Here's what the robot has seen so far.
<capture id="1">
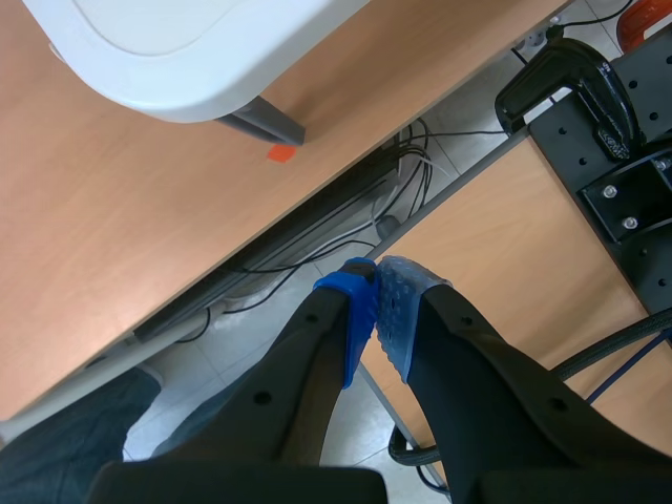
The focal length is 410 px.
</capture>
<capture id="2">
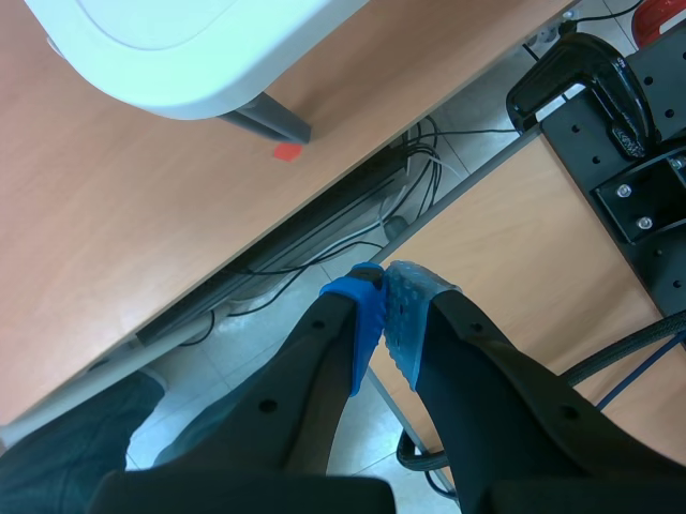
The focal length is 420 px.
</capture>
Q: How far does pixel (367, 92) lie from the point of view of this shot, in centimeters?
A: 37.9
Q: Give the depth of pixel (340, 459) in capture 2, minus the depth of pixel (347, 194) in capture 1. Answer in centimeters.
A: 67.4
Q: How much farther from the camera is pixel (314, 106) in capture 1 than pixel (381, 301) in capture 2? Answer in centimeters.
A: 26.5
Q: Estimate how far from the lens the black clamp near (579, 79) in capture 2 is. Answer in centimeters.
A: 34.0
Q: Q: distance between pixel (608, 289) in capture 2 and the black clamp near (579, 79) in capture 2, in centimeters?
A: 17.7
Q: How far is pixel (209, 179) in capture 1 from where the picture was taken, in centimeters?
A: 41.8
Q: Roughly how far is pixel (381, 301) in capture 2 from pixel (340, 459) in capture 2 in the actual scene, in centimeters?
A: 125.8
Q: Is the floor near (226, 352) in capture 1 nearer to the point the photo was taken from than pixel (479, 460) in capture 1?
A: no
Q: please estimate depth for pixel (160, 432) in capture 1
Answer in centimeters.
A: 134.8
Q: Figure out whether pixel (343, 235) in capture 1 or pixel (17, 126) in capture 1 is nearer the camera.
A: pixel (17, 126) in capture 1
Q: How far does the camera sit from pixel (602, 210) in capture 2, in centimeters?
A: 34.1
